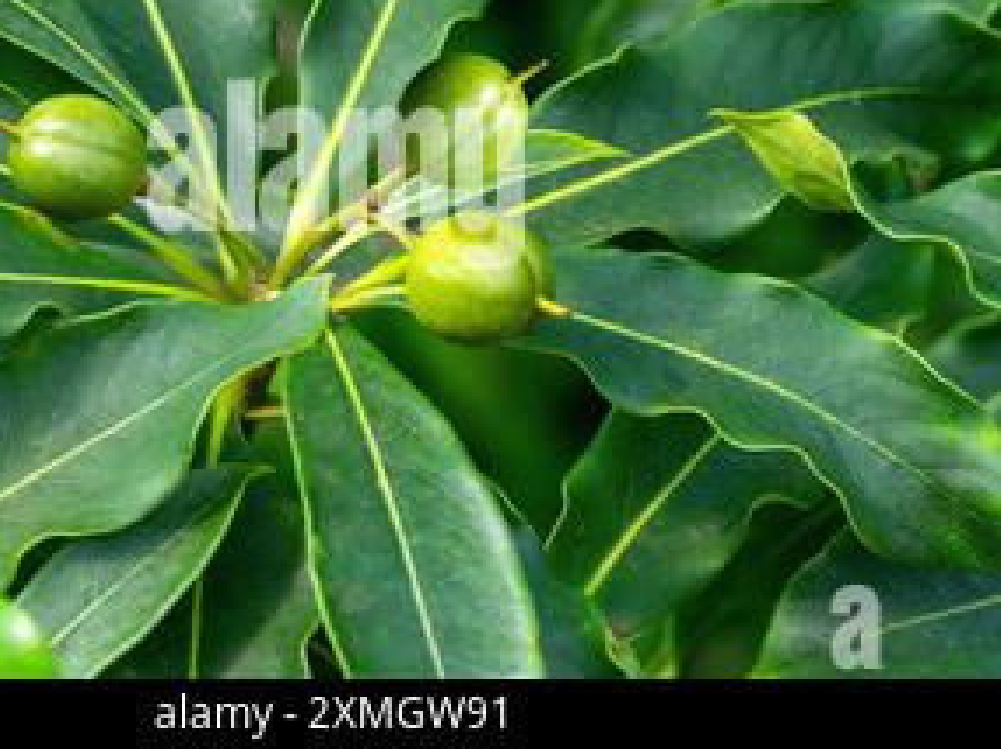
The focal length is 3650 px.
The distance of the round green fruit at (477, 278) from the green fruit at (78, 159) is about 1.7 inches.
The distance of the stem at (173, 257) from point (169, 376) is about 1.2 inches.
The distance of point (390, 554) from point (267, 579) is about 0.9 inches.
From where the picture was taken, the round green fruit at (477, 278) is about 13.8 inches away.
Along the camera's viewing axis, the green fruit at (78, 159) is 14.3 inches out.
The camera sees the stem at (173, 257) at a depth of 15.0 inches.
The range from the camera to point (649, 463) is 15.6 inches.
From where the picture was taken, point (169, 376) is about 13.9 inches away.
